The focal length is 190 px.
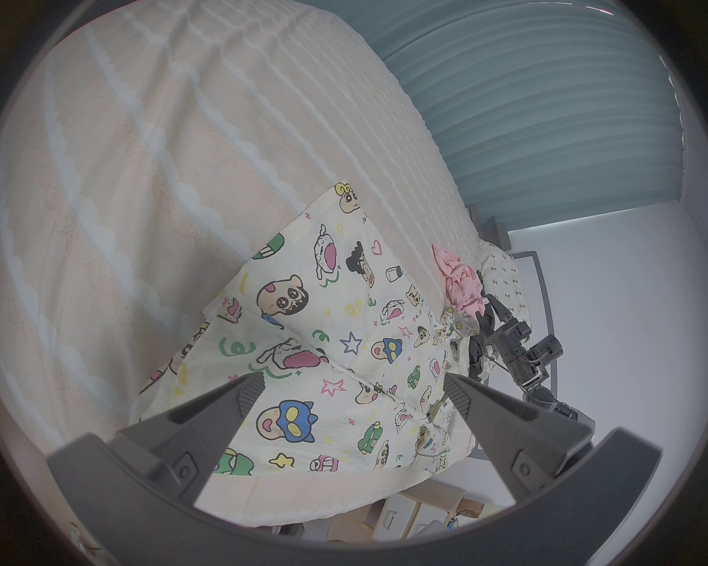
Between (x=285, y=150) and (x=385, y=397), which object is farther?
(x=385, y=397)

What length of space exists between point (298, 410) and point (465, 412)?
0.13m

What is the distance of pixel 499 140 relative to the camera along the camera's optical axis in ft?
2.89

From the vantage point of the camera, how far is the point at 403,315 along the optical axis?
30.7 centimetres

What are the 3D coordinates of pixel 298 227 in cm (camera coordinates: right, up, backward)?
(-5.5, 5.6, -18.5)

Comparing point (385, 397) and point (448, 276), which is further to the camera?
point (448, 276)

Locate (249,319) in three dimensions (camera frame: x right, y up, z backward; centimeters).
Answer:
(-7.3, -2.5, -12.3)

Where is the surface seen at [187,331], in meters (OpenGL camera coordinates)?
(-0.118, -0.034, -0.107)

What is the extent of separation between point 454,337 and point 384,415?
0.33 m

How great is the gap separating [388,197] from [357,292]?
0.703ft

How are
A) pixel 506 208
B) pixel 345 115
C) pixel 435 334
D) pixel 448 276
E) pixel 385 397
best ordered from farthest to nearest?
pixel 506 208, pixel 448 276, pixel 435 334, pixel 345 115, pixel 385 397

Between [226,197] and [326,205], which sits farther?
[326,205]

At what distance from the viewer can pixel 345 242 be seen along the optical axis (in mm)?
230

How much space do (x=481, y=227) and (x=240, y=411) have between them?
6.166 feet

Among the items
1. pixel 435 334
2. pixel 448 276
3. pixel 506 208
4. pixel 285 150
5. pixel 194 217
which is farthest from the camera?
pixel 506 208

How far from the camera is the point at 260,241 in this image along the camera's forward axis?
0.16 metres

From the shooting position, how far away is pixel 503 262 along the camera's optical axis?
112.6 cm

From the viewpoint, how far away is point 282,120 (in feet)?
0.60

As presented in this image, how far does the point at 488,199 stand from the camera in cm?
134.3

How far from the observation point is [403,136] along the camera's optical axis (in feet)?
1.58

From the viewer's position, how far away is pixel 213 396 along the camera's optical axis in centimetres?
5.4

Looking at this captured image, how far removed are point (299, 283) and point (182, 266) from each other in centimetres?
10.1

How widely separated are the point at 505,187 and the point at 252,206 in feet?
5.86
